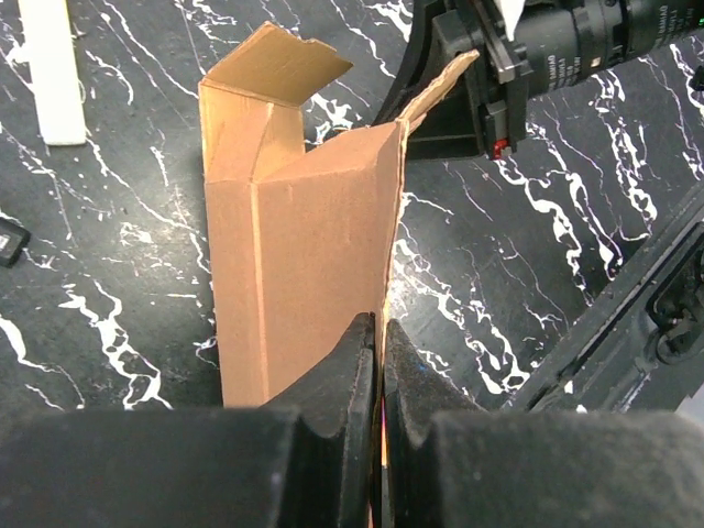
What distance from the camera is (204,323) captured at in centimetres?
32.9

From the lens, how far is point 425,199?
1.275ft

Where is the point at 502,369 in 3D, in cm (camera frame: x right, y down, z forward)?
(13.0, 9.1, 40.3)

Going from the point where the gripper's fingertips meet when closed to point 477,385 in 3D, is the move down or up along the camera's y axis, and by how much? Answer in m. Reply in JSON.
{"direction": "down", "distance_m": 0.083}

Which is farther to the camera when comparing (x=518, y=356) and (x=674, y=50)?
(x=674, y=50)

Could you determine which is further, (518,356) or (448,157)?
(518,356)

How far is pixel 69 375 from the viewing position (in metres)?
0.302

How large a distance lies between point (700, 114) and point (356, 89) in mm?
412

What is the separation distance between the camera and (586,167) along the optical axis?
1.468ft

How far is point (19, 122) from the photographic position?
0.302 m

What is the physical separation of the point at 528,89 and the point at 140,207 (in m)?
0.248

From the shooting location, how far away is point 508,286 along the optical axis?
0.409 meters

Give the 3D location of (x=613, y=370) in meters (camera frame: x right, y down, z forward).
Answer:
(0.256, 0.104, 0.445)

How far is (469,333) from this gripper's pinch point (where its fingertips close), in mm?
264

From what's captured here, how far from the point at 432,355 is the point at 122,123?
278 mm

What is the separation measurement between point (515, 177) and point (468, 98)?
174 millimetres

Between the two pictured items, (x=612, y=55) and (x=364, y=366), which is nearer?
(x=364, y=366)

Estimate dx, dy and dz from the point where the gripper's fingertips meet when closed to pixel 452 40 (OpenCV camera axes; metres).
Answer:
(0.038, -0.121, 0.065)

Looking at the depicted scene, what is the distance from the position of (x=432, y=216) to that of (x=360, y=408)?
1.058 ft

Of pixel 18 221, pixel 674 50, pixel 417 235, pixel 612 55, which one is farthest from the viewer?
pixel 674 50

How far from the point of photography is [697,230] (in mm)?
491

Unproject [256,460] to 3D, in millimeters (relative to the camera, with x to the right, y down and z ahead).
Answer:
(-6, 13, 32)

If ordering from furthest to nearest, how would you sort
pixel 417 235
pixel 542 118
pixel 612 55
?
1. pixel 542 118
2. pixel 417 235
3. pixel 612 55

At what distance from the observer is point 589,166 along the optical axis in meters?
0.448

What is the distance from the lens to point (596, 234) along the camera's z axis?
44.6 cm

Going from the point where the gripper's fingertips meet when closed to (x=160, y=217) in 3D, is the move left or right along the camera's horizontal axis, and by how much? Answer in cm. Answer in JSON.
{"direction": "left", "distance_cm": 13.5}

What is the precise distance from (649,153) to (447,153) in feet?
1.013
